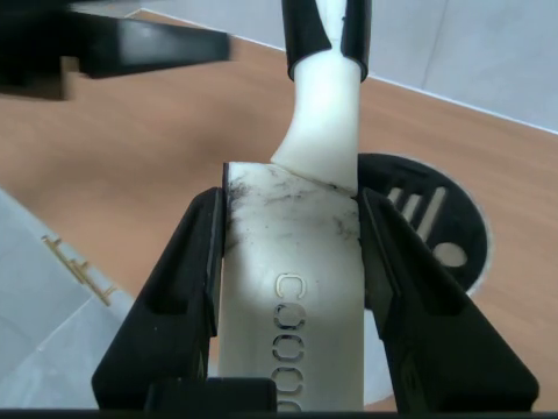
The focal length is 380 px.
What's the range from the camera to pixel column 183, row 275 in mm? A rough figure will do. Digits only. 98
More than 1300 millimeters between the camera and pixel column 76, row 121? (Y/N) N
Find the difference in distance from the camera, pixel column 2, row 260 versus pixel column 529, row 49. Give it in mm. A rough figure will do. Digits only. 394
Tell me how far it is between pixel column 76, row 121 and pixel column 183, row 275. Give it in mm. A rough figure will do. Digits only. 817
